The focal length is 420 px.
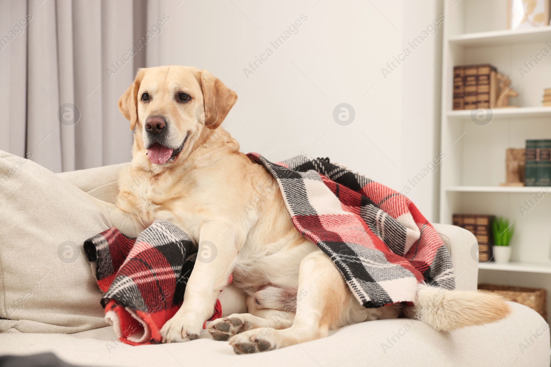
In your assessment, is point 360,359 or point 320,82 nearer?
point 360,359

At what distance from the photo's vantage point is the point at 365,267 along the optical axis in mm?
1092

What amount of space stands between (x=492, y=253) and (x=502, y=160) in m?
0.70

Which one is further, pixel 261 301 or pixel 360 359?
pixel 261 301

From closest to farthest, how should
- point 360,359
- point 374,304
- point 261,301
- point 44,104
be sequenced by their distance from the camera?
1. point 360,359
2. point 374,304
3. point 261,301
4. point 44,104

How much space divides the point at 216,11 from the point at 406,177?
1.65 metres

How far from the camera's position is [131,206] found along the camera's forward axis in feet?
4.23

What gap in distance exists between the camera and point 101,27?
2.36 m

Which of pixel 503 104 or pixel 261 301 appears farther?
pixel 503 104

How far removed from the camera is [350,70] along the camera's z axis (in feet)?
8.05

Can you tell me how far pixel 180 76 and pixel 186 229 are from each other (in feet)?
1.66

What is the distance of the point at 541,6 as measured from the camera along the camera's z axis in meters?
2.71

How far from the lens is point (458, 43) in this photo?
2.96 m

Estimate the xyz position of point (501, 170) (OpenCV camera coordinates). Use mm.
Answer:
(1652, -98, 3088)

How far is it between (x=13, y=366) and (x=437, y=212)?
267cm

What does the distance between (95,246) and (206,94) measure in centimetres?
65

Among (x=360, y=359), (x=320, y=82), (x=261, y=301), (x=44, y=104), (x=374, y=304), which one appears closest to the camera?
(x=360, y=359)

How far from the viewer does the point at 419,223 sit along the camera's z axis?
1.46m

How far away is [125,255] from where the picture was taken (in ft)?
3.63

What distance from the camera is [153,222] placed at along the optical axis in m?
1.21

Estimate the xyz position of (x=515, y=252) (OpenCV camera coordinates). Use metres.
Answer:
(1.71, 0.49, 3.02)

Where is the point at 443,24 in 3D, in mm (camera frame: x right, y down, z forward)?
(1126, -1069, 2844)

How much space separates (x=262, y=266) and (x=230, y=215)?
0.19 meters
